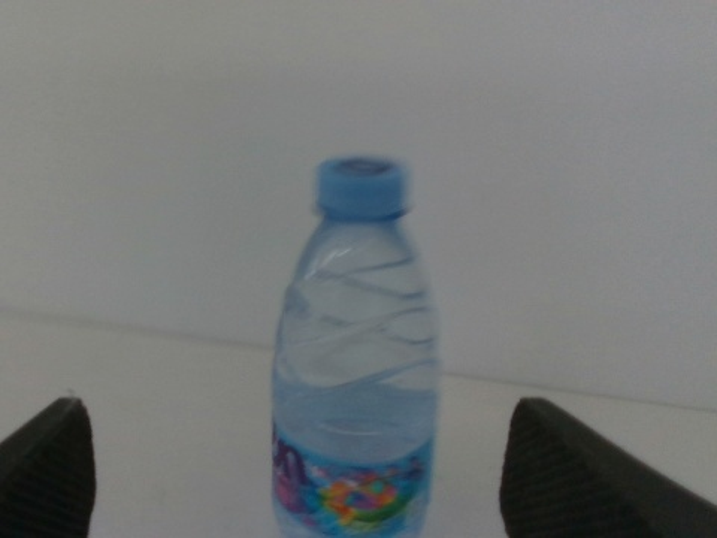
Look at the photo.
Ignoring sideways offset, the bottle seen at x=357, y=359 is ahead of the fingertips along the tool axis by 4 in.
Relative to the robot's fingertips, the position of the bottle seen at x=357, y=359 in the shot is higher.
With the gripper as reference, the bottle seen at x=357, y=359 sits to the right.
